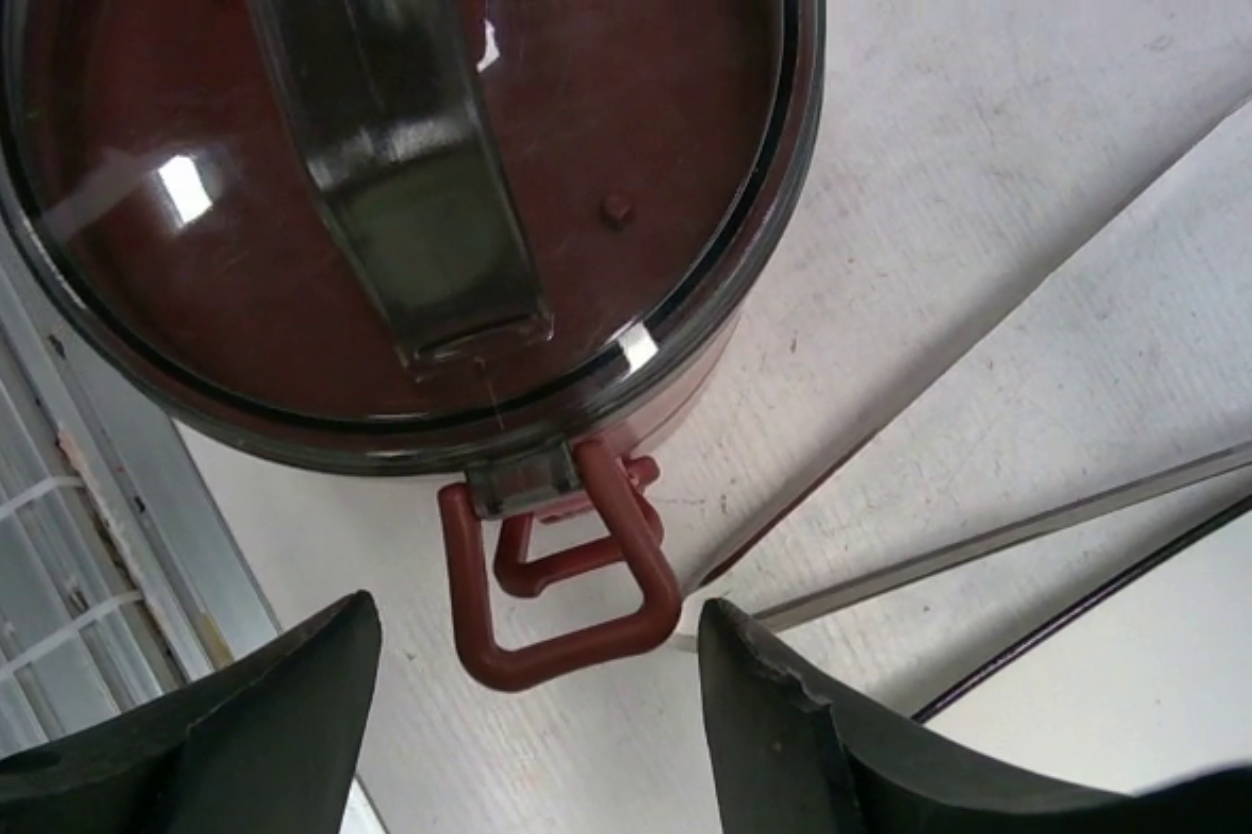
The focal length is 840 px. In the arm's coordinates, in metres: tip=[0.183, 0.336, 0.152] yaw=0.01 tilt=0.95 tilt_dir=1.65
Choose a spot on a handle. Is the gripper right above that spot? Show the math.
Handle: pixel (629, 637)
Where the gripper would land: (588, 593)
Offset right in the image: about 0.017 m
Offset up in the image: about -0.003 m
Image right, in the arm's axes = (cos(yaw), sin(yaw)) = (cos(0.01), sin(0.01)) = (1.000, 0.010)
Image up, in the arm's axes = (-sin(yaw), cos(yaw)) = (-0.010, 1.000)
Move = offset right * image right + offset up * image up = 0.017 * (1.000, 0.010) + (-0.003) * (-0.010, 1.000) = (0.017, -0.003) m
New position = tip + move = (0.183, 0.336) + (0.017, -0.003) = (0.200, 0.333) m
Length of the move = sqrt(0.017^2 + (-0.003)^2) = 0.017 m
Lined up (within 0.02 m)? 0.017 < 0.02, so yes
